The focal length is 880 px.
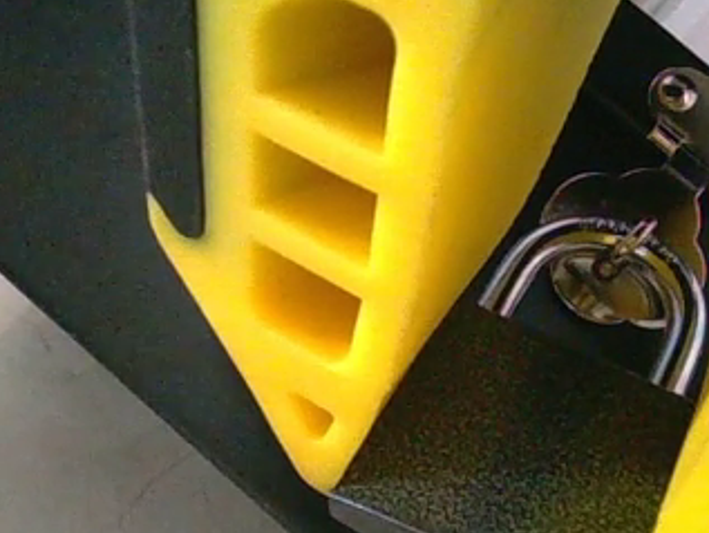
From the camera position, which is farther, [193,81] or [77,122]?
[77,122]

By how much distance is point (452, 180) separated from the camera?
0.064 metres

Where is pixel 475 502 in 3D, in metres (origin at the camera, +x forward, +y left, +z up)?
(0.086, -0.012, -0.024)

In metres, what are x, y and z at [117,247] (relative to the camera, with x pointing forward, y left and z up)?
(0.117, 0.031, 0.002)

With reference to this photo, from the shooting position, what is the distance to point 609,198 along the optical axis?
12.4 centimetres

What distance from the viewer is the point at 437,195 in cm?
6.3

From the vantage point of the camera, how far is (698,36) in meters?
0.681

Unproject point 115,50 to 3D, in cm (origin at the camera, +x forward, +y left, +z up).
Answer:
(12.4, 3.2, 2.9)

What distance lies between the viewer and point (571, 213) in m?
0.122

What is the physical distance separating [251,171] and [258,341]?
0.019 metres

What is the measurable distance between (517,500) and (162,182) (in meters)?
0.046

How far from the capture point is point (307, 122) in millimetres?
62

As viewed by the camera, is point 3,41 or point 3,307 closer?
point 3,41

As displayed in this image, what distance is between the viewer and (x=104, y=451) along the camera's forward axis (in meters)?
0.255

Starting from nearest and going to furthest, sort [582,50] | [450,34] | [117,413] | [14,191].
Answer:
1. [450,34]
2. [582,50]
3. [14,191]
4. [117,413]

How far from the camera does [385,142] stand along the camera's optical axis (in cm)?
6.1

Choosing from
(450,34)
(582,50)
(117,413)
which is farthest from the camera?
(117,413)

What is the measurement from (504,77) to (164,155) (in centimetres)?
2.7

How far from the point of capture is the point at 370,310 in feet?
0.234

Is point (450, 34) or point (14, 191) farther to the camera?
point (14, 191)

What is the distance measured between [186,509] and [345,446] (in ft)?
0.607
